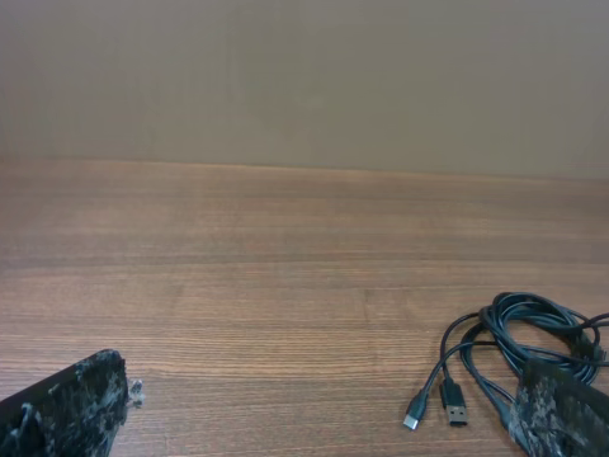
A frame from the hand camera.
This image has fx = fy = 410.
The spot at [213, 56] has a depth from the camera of 0.540 m.
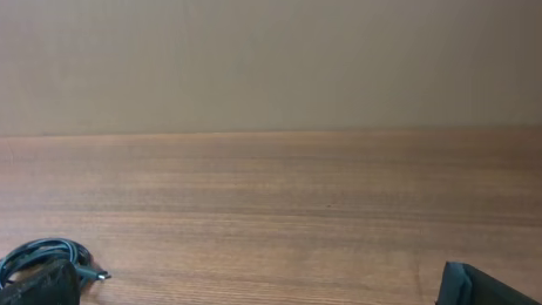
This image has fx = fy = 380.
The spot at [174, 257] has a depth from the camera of 0.381 m.
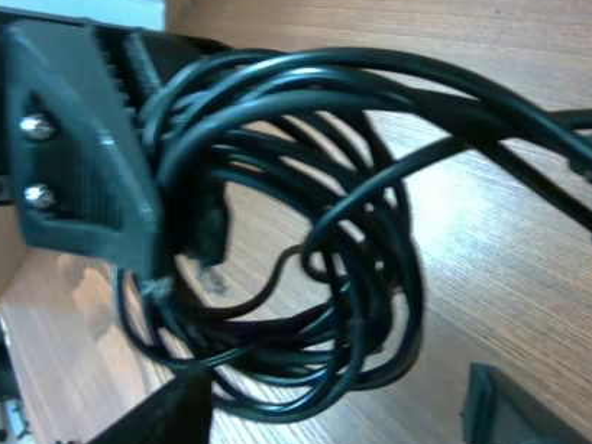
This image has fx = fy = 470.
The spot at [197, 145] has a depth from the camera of 0.103 m.
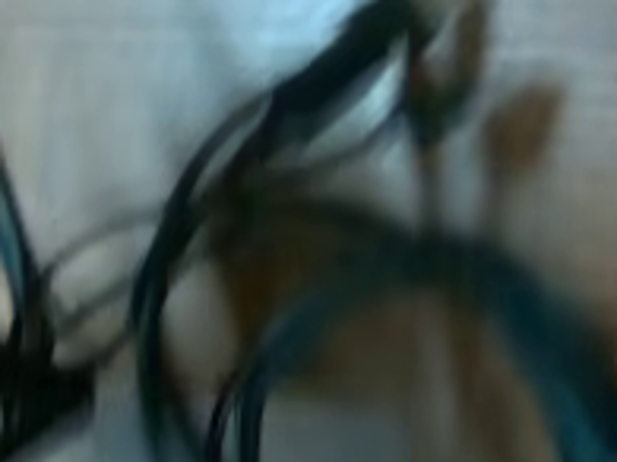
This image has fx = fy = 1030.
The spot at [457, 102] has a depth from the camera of 0.238 m.
